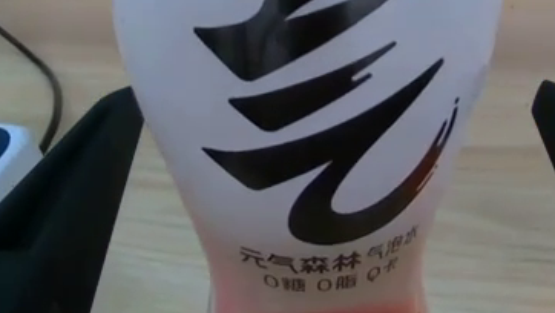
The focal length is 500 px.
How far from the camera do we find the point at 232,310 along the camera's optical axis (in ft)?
0.384

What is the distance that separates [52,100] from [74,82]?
0.068 feet

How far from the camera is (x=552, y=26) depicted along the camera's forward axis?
0.347 m

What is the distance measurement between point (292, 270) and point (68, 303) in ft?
0.123

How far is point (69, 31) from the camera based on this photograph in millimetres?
410

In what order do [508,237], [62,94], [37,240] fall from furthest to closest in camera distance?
[62,94], [508,237], [37,240]

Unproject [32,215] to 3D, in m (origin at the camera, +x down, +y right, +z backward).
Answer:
(0.010, -0.040, -0.086)

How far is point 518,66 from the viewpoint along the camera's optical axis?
0.316 m

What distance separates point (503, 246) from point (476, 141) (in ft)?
0.226

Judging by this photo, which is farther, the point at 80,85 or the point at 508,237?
the point at 80,85

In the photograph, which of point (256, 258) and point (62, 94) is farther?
point (62, 94)

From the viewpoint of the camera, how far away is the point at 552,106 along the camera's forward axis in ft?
0.353

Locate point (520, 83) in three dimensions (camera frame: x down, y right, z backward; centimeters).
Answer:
(-4.5, 15.1, -30.2)

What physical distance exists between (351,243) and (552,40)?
0.321 meters

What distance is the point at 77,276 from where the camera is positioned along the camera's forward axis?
89 millimetres

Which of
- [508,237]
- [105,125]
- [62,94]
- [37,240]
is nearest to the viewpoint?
[37,240]

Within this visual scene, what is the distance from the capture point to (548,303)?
0.197 metres

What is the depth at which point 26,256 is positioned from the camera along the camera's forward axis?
0.256 ft

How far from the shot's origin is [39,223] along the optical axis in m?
0.085

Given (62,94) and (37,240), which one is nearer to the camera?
(37,240)

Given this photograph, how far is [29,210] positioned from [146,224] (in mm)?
163

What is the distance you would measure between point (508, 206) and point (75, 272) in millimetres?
204

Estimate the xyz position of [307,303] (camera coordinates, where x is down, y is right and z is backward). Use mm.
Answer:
(29, 6, -102)
